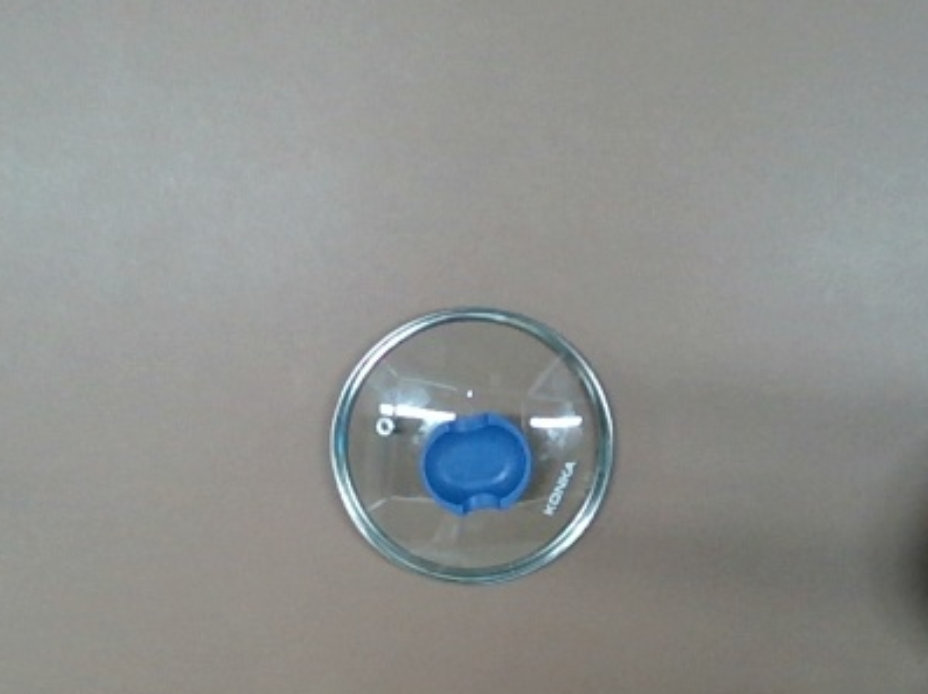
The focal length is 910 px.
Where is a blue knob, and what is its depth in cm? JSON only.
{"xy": [478, 461], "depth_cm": 51.8}
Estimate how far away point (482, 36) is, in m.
0.52
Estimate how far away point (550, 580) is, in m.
0.58
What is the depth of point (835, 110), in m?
0.53
